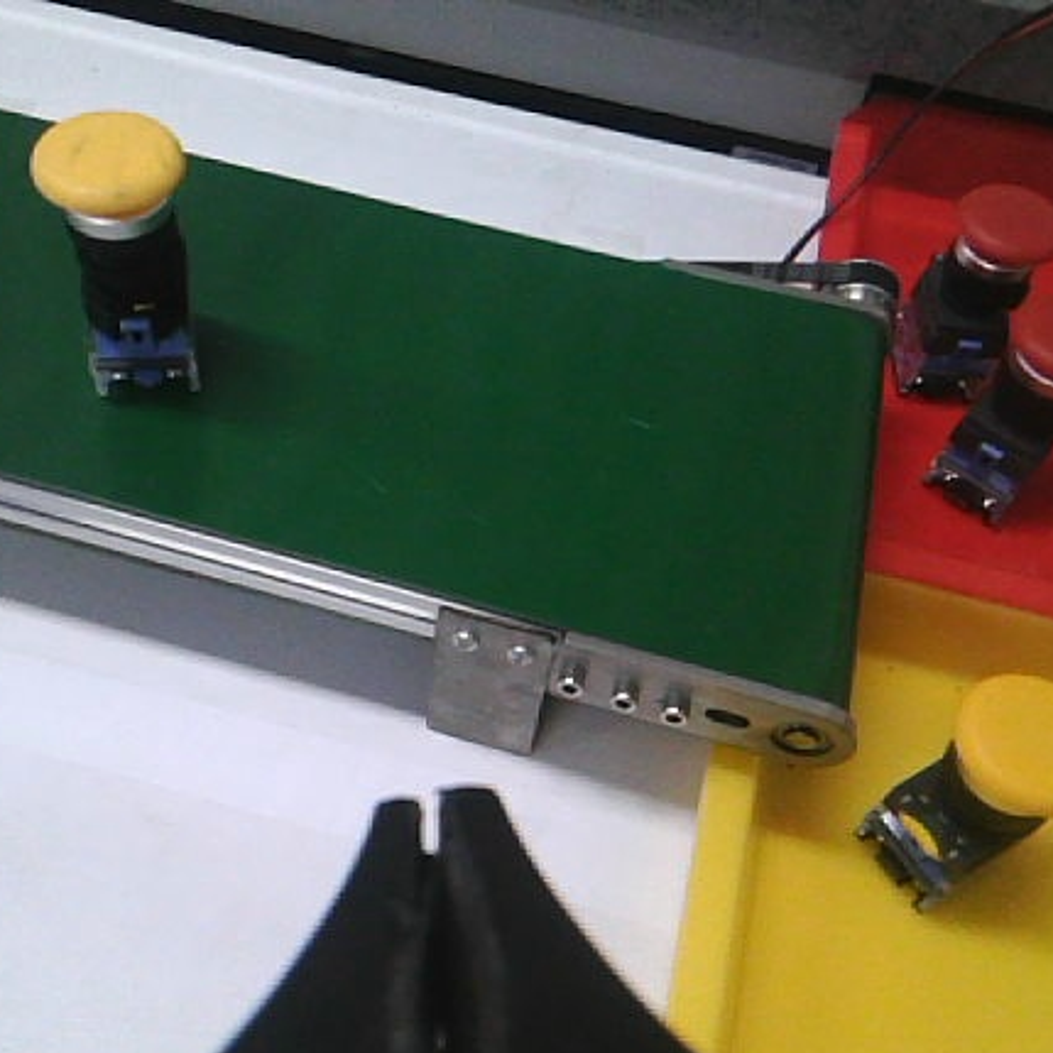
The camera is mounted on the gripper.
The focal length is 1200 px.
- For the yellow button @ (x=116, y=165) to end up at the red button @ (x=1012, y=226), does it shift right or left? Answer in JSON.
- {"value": "right"}
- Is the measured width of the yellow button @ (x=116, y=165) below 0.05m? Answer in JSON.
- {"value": true}
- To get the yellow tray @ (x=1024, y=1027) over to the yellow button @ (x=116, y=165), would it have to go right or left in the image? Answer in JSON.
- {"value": "left"}
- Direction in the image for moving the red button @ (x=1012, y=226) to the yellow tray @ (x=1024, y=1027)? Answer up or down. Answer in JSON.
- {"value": "down"}
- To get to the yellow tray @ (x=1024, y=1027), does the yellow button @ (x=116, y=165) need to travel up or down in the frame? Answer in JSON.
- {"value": "down"}
